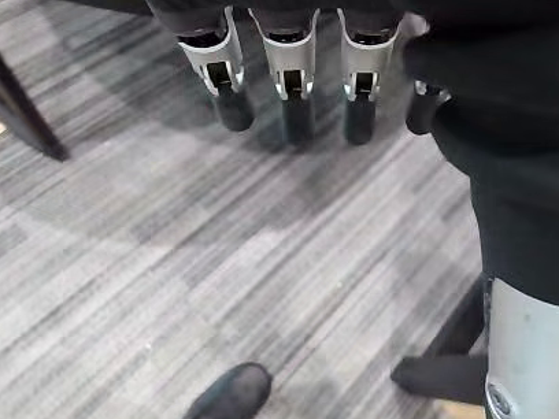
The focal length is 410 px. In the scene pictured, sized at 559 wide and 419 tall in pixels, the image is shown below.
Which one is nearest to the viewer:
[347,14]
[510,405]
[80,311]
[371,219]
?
[510,405]

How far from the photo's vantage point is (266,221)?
2.087 feet

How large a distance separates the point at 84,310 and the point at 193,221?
7.11 inches

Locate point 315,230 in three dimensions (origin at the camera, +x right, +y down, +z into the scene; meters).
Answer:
(0.057, 0.033, 0.636)

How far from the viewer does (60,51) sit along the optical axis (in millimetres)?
711

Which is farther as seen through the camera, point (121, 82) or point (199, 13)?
point (121, 82)

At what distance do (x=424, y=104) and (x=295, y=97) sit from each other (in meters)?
0.054

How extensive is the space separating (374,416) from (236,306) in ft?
0.809

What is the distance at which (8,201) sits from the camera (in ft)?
2.036

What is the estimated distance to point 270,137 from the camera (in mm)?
690

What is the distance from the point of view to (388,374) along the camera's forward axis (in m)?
0.563

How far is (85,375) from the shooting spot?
1.787ft

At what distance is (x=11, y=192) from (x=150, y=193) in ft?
0.577

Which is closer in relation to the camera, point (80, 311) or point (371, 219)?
point (80, 311)

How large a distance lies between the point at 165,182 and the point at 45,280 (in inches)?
7.83

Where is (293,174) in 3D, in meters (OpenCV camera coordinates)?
(0.025, -0.055, 0.669)

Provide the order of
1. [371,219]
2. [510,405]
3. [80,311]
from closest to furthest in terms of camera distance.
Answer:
[510,405], [80,311], [371,219]

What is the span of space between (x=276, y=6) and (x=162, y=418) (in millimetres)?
556

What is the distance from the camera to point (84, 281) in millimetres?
587

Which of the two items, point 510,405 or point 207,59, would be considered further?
point 207,59

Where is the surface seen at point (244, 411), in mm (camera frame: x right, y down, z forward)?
(-43, 252, 510)

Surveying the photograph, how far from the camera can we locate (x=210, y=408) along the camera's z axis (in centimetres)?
50.6

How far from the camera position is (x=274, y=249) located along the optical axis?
0.621 meters
